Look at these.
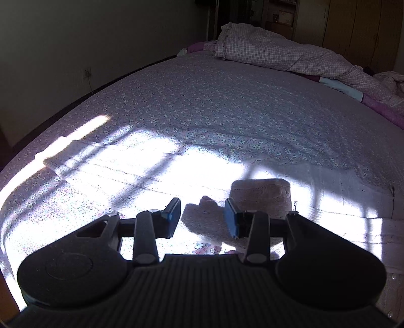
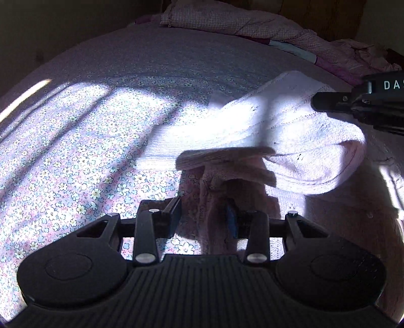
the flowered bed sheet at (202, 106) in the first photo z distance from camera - 43.5 centimeters
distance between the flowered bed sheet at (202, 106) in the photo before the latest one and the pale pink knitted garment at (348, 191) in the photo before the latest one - 36.5 centimeters
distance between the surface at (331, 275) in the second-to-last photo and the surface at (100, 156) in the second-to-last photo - 32.9 centimeters
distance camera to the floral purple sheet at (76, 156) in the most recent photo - 17.8 centimeters
